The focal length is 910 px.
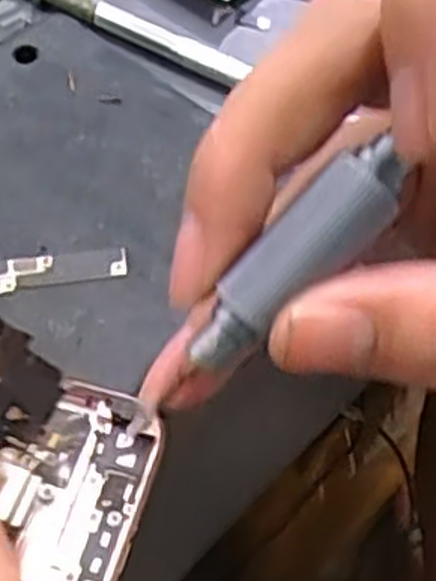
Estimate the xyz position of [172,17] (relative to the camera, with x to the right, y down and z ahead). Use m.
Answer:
(-0.015, -0.089, 0.304)

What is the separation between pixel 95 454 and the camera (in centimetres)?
19.4

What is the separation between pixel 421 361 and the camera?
0.530 feet

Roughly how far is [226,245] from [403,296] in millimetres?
33

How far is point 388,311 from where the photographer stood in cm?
16.0

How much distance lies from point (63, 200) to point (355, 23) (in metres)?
0.101

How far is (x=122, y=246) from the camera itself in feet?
0.742

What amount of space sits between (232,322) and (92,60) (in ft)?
0.426

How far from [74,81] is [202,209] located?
11.2 centimetres

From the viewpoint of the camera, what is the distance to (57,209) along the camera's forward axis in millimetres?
234

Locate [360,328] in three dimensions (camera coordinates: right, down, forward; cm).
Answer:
(2.5, 0.7, 16.1)

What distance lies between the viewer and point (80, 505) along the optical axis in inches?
7.41

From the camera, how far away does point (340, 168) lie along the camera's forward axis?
0.533 ft

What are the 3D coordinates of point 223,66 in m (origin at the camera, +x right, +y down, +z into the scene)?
(0.002, -0.068, 0.280)

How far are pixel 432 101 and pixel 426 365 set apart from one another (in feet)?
0.154

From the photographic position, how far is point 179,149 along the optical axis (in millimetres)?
247

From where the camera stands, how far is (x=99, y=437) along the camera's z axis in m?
0.196
